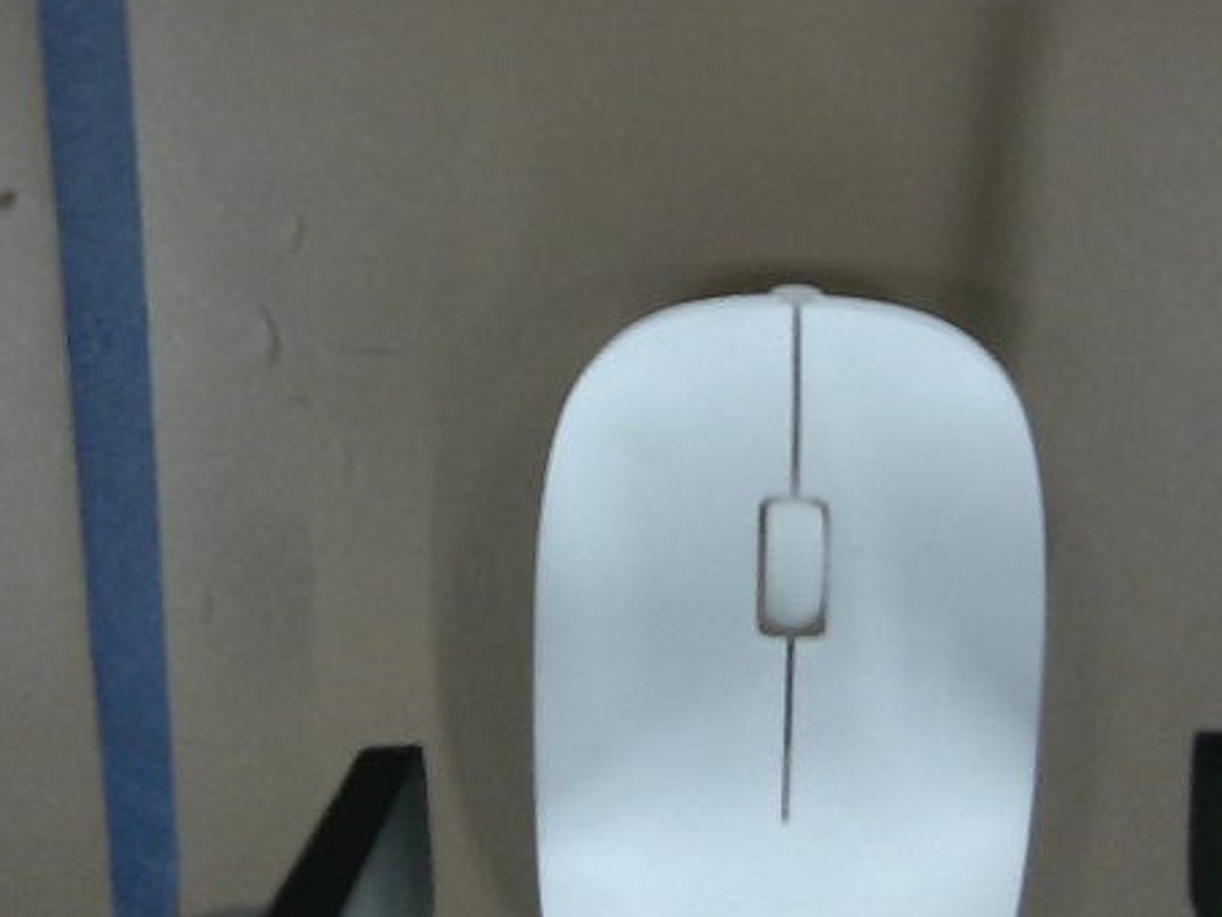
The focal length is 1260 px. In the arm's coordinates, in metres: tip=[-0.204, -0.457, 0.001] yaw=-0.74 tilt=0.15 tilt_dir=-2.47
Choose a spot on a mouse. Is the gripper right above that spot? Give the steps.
Mouse: at (790, 558)
Spot straight below the gripper: (800, 766)
Gap right in the picture ~ -0.002 m
Gap up in the picture ~ 0.035 m
Picture right, in the arm's axes = (cos(yaw), sin(yaw)) = (cos(-0.74), sin(-0.74)) = (0.738, -0.674)
Picture up, in the arm's axes = (-sin(yaw), cos(yaw)) = (0.674, 0.738)
Move = gap right * picture right + gap up * picture up = -0.002 * (0.738, -0.674) + 0.035 * (0.674, 0.738) = (0.022, 0.027) m
New position = tip + move = (-0.204, -0.457) + (0.022, 0.027) = (-0.182, -0.430) m
Length of the move = sqrt(0.022**2 + 0.027**2) = 0.035 m
Lined up (within 0.02 m)? 0.035 >= 0.02, so no
